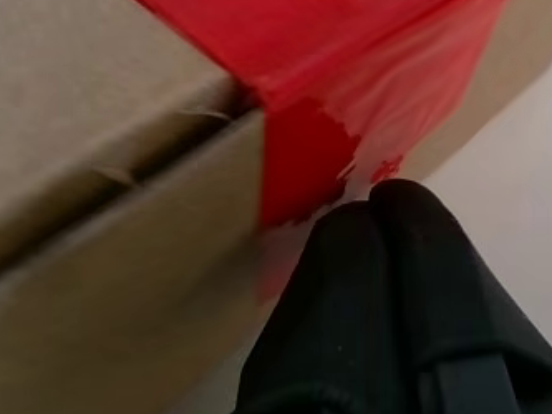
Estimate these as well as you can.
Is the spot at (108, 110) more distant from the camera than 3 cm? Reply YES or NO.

YES

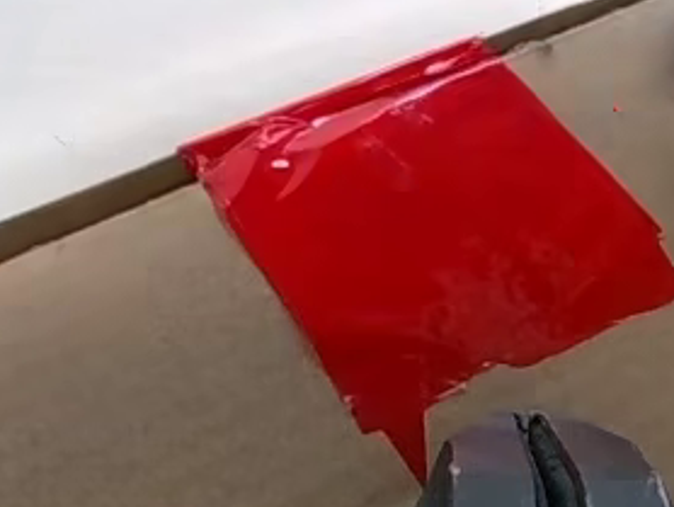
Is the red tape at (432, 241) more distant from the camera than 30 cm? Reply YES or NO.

NO

